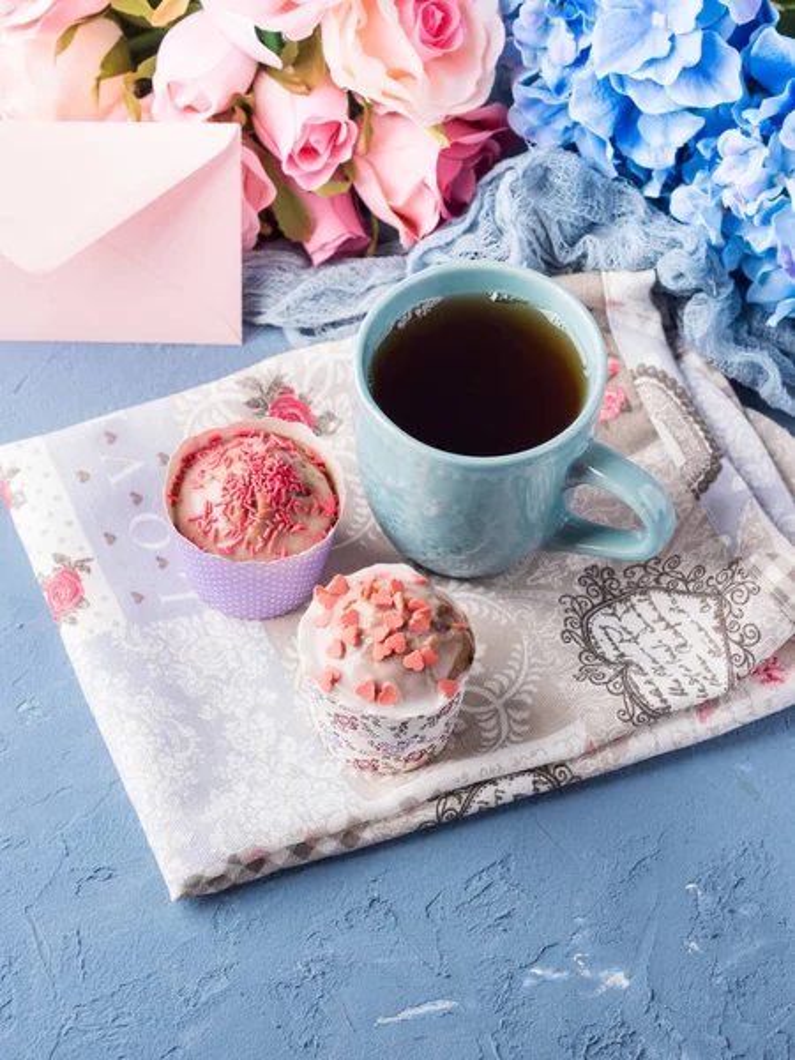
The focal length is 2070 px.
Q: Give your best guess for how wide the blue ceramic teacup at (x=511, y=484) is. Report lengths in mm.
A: approximately 96 millimeters
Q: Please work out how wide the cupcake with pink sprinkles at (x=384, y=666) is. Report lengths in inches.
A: approximately 2.2 inches
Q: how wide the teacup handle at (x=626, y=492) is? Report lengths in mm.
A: approximately 43 millimeters
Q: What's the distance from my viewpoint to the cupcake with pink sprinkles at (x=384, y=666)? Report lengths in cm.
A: approximately 68.8 centimeters
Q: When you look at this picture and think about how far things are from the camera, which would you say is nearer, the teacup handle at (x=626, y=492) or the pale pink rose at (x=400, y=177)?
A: the teacup handle
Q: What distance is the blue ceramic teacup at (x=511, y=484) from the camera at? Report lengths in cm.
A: approximately 70.3 centimeters
